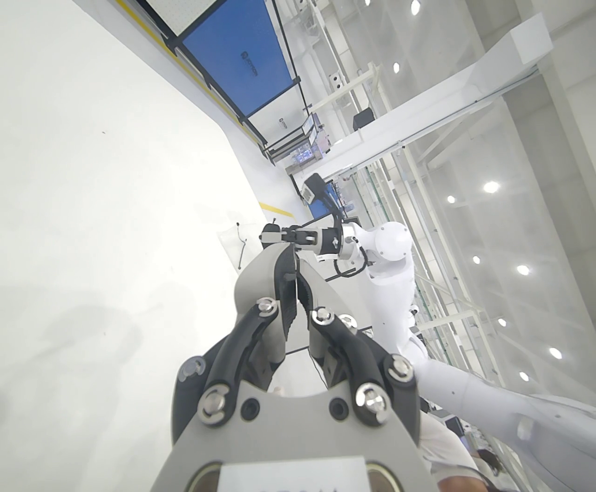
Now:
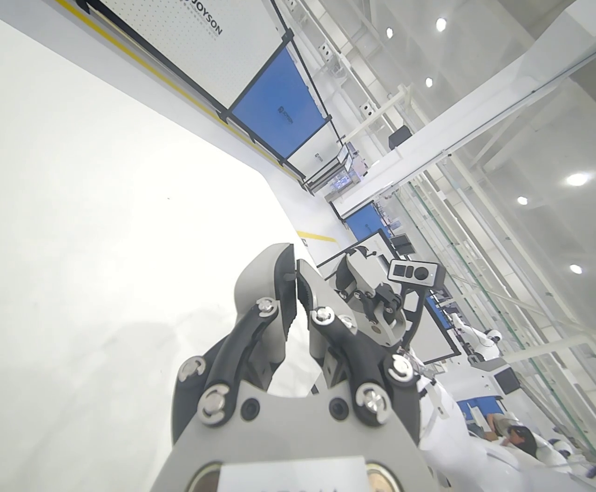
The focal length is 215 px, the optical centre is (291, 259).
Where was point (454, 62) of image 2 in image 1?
[423, 53]
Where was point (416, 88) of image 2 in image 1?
[384, 70]
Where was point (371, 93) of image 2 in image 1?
[342, 63]
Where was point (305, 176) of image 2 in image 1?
[267, 141]
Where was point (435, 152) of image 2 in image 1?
[392, 142]
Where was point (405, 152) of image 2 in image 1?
[366, 135]
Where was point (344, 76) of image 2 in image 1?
[317, 36]
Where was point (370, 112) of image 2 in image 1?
[339, 85]
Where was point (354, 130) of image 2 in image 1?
[321, 101]
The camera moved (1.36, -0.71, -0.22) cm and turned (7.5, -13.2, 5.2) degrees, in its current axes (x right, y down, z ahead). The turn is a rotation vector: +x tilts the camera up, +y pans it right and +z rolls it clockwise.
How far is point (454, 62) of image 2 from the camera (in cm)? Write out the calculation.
In image 1: (423, 53)
Lens distortion: too large to triangulate
Depth by eye: about 254.8 cm
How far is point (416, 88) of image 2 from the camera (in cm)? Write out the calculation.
In image 1: (384, 70)
Lens distortion: too large to triangulate
Depth by eye: about 342.2 cm
